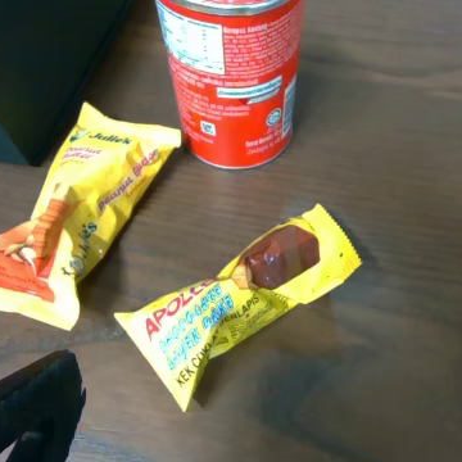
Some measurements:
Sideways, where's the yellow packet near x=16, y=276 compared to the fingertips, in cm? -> 11.0 cm left
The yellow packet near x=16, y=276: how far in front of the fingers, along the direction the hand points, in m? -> 0.078 m
